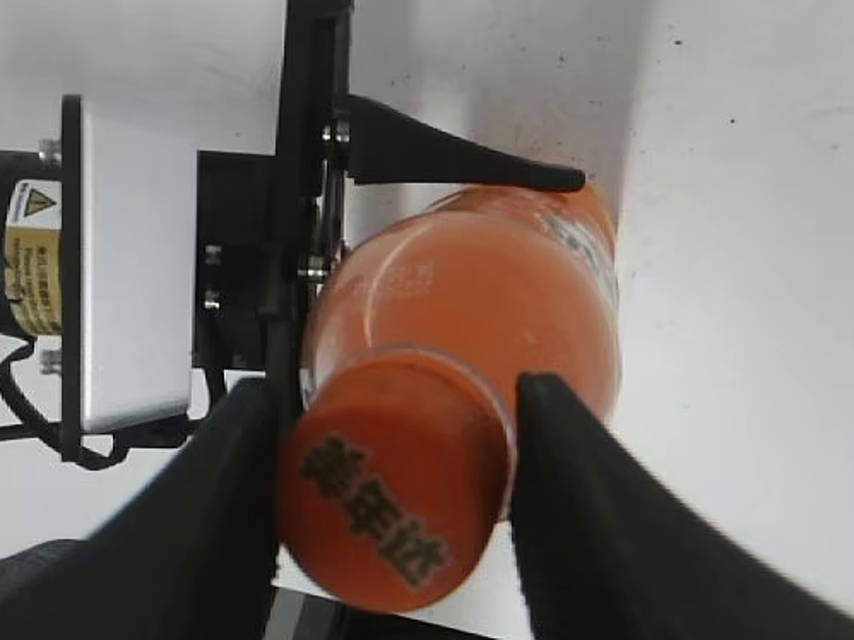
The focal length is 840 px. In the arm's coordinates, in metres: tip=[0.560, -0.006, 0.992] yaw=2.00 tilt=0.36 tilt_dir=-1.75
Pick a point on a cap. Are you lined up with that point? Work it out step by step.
Cap: pixel (391, 490)
Where the gripper would land: (401, 437)
Error right in the image ≈ 0.003 m
Error up in the image ≈ 0.003 m
Image right, in the arm's axes = (cos(yaw), sin(yaw)) = (cos(2.00), sin(2.00)) = (-0.416, 0.909)
Image up, in the arm's axes = (-sin(yaw), cos(yaw)) = (-0.909, -0.416)
Move = error right · image right + error up · image up = 0.003 · (-0.416, 0.909) + 0.003 · (-0.909, -0.416) = (-0.004, 0.001) m
Target = tip + move = (0.560, -0.006) + (-0.004, 0.001) = (0.556, -0.005) m
Length of the move = √((-0.004)² + 0.001²) = 0.004 m
Lined up (within 0.02 m)? 0.004 < 0.02, so yes
